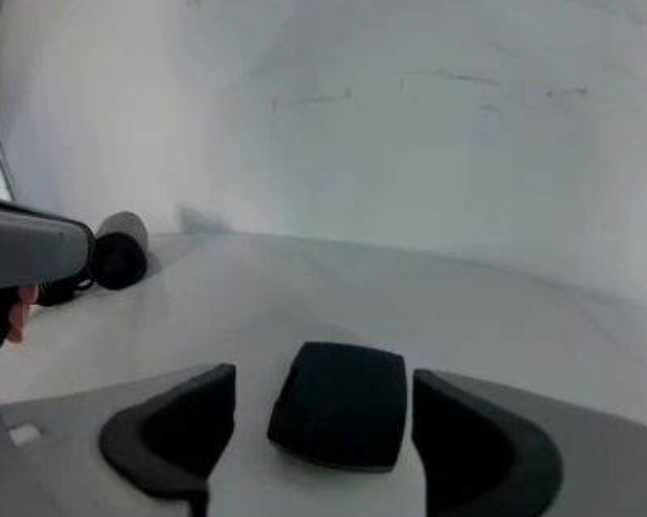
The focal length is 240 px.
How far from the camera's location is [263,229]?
0.33 meters

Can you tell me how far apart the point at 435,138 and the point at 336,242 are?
15.6 cm

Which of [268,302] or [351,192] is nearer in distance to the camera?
[268,302]

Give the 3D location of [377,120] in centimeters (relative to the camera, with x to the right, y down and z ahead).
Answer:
(5.0, -12.9, 20.8)

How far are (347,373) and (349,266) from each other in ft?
0.44

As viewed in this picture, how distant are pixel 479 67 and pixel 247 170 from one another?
0.886 ft

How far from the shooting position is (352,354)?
141mm

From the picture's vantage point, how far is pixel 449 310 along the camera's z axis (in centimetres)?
18.7

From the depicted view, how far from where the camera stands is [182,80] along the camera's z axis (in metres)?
0.25

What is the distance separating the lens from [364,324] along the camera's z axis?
0.19 metres

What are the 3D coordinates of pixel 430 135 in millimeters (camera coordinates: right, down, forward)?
(98, -112, 198)

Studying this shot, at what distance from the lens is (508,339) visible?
154 millimetres

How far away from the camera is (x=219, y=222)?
0.36 metres

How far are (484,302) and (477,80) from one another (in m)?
0.19

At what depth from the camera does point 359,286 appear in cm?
22.5

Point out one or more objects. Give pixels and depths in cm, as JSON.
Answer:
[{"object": "tabletop", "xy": [527, 321], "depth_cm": 16.4}, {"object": "compact", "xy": [339, 404], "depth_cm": 11.6}]

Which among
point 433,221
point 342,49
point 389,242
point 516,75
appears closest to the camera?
point 516,75
